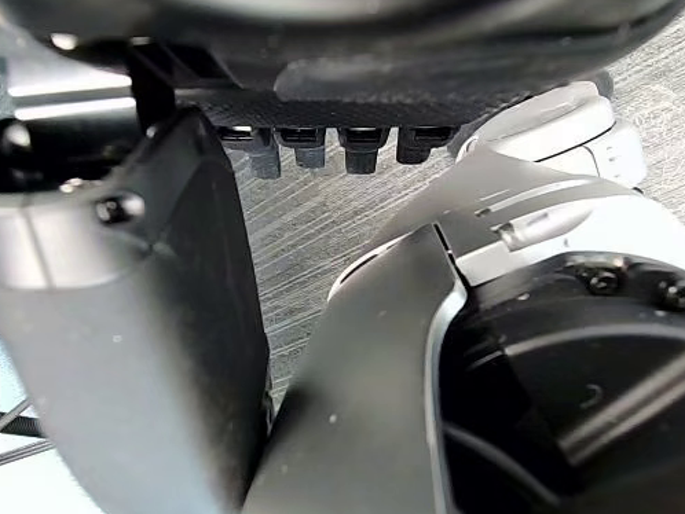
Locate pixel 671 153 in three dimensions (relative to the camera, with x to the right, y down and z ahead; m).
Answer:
(0.423, -0.134, 0.544)

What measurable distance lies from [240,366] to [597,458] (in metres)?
0.059

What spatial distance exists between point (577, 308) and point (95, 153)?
0.266ft

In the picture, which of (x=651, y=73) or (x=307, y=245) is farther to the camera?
(x=307, y=245)

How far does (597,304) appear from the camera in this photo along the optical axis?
0.076 m

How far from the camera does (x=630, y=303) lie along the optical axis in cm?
7.6

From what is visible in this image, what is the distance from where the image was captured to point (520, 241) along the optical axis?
13.0cm

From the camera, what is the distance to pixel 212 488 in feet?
0.201

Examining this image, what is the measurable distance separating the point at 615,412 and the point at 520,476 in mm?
19

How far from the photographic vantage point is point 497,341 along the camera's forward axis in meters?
0.076

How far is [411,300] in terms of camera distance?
0.080m

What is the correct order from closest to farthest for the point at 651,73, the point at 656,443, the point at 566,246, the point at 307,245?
the point at 656,443, the point at 566,246, the point at 651,73, the point at 307,245

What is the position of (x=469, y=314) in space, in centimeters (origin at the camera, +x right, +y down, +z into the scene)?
(2.5, 1.1, 8.3)

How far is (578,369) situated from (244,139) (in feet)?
0.312

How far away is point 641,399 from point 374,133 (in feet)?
0.278

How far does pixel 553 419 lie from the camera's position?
71mm

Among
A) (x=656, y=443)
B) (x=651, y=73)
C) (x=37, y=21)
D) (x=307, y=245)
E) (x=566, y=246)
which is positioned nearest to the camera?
(x=37, y=21)

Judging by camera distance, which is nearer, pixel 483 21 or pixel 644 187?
pixel 483 21

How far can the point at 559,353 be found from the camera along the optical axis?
72 millimetres

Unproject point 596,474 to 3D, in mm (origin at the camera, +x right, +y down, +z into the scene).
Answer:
(40, 35, 68)

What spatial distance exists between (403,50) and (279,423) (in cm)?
6.1

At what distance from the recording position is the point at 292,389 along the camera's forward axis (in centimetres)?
7.5

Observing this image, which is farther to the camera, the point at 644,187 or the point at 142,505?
the point at 644,187
